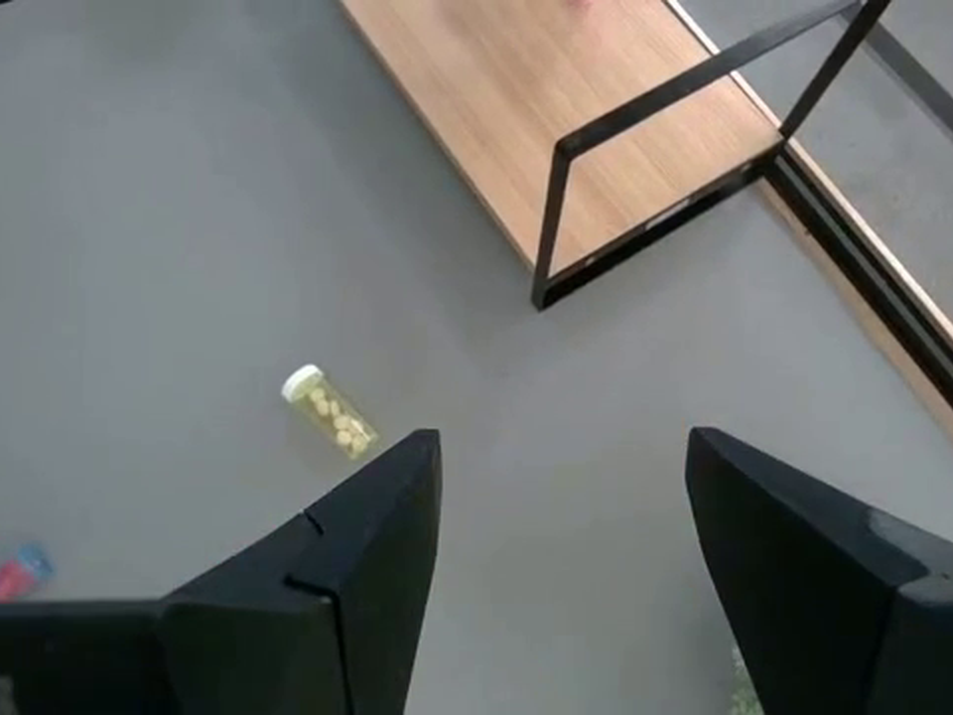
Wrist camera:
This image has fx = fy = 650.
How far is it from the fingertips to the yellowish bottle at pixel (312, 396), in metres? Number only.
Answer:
0.321
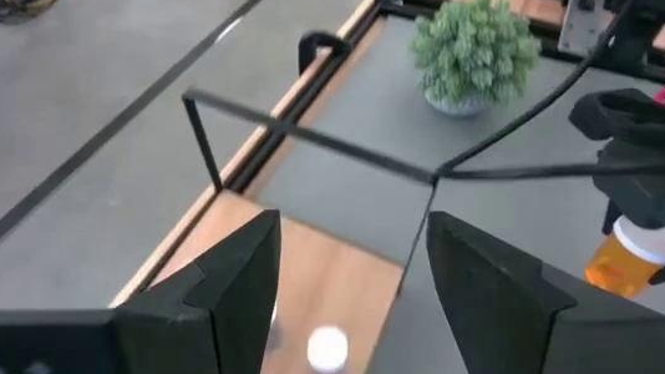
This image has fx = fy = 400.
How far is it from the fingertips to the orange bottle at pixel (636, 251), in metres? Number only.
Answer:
0.299
